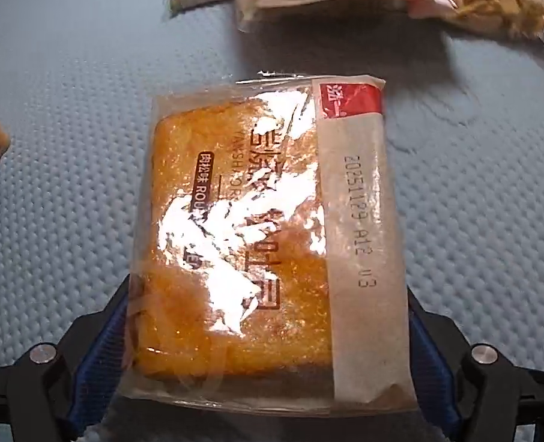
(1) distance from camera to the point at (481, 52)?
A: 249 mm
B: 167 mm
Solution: B: 167 mm
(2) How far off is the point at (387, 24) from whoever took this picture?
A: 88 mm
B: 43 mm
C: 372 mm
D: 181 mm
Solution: D: 181 mm
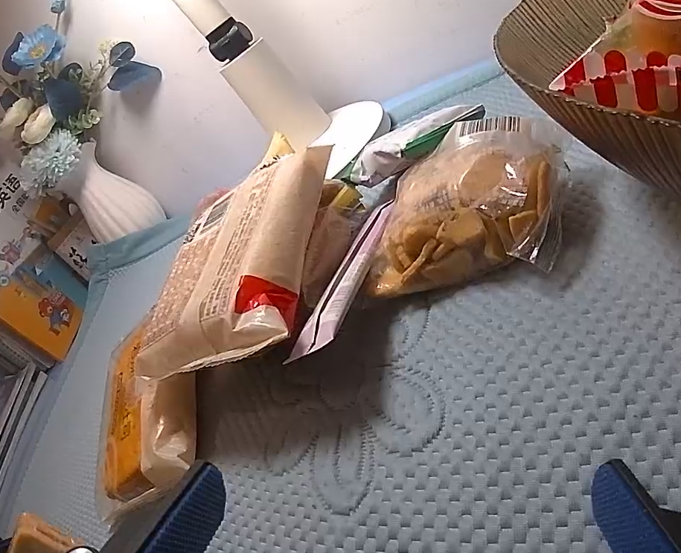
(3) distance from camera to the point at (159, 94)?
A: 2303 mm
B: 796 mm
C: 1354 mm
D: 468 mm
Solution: D: 468 mm
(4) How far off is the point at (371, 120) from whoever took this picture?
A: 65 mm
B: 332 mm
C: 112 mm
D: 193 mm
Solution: B: 332 mm
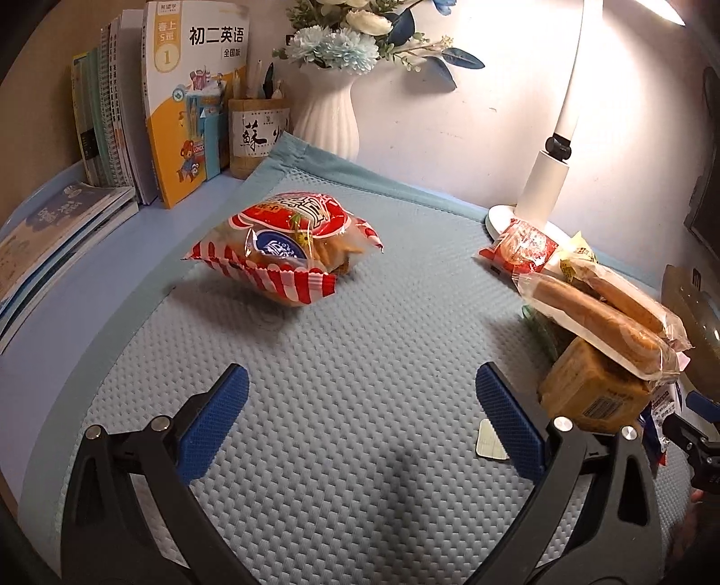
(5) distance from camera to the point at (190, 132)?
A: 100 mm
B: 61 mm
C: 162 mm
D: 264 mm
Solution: D: 264 mm
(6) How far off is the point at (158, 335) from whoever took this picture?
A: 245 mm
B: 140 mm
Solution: B: 140 mm
